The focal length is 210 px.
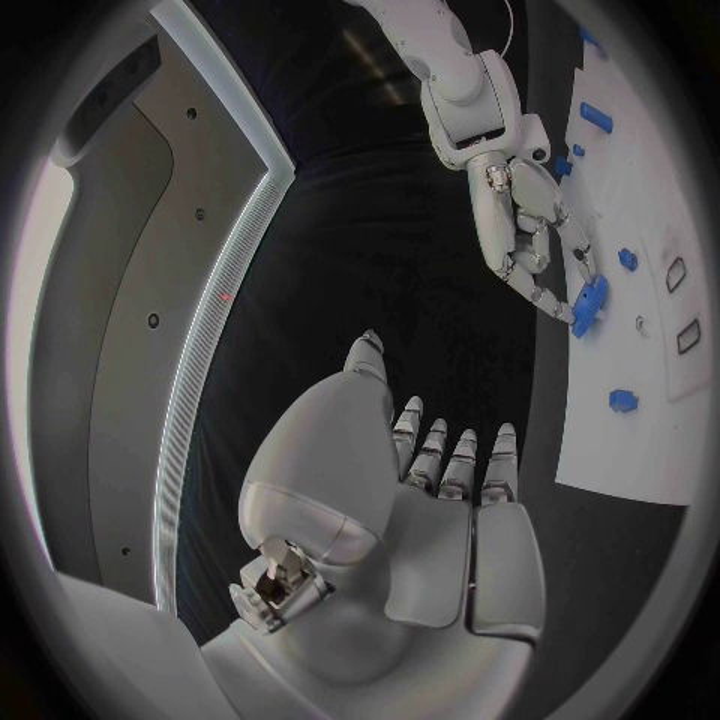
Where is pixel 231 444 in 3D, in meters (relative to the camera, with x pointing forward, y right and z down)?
(0.890, -0.681, 0.348)

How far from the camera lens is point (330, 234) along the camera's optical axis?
982mm

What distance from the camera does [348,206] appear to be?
996 millimetres

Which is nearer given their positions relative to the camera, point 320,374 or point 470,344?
point 470,344

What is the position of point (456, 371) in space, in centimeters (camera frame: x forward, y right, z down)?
(60.0, 29.3, 2.6)

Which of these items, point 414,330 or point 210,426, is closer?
point 414,330

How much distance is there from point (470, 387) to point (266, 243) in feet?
4.557

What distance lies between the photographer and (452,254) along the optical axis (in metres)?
0.704

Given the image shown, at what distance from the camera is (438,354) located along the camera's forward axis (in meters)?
0.634

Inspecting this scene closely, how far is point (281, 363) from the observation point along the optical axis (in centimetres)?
88.1

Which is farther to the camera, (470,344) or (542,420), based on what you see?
(470,344)

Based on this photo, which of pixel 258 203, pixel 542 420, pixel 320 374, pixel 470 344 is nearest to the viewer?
pixel 542 420

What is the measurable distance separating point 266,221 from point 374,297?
3.696 feet

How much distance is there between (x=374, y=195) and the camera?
0.947 m

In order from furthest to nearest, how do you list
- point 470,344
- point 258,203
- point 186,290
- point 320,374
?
point 258,203 → point 186,290 → point 320,374 → point 470,344

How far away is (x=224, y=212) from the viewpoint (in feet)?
3.434

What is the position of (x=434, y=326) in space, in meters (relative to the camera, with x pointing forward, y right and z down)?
(0.664, 0.241, -0.094)

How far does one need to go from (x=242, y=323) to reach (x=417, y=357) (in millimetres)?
1021

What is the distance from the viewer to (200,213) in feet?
2.978

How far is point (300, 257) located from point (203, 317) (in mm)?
736

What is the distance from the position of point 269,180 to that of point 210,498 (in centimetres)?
179.8

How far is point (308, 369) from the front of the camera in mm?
813

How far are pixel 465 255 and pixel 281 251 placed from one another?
3.338ft
